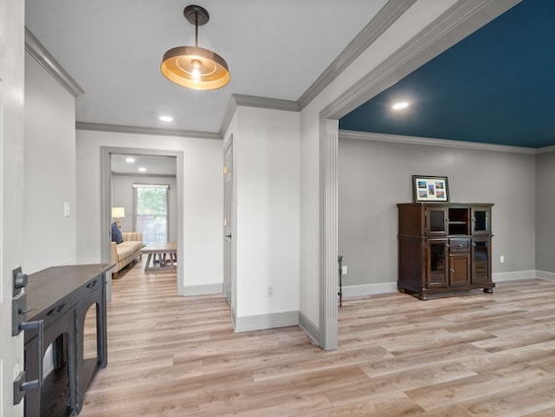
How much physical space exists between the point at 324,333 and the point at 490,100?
118 inches

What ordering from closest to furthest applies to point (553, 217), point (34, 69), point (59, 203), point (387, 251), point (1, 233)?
point (1, 233)
point (34, 69)
point (59, 203)
point (387, 251)
point (553, 217)

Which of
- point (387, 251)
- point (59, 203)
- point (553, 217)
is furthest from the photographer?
point (553, 217)

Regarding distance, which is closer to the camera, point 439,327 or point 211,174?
point 439,327

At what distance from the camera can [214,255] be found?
3.97m

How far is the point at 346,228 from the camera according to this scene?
3.98 metres

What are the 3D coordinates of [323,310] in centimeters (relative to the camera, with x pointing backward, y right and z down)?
(-238, 41, 93)

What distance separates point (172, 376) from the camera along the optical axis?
76.1 inches

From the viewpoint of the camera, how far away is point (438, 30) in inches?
52.4

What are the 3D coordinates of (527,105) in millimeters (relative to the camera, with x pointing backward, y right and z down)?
(-3065, 2823, -1160)

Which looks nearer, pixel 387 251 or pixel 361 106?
pixel 361 106

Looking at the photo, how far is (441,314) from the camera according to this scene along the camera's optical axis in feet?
10.7

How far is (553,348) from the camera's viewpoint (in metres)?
2.49

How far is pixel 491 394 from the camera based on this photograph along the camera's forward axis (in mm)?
1876

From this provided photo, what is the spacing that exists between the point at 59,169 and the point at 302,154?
91.7 inches

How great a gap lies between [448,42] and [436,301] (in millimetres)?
3454

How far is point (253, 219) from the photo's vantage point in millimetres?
2725

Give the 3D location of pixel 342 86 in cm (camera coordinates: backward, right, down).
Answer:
(-212, 52, -99)

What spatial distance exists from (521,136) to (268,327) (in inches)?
190

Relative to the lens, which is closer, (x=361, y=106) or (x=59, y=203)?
(x=59, y=203)

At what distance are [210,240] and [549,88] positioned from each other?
4.24m

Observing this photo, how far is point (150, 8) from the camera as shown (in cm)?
155

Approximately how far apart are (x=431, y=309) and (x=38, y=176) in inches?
174
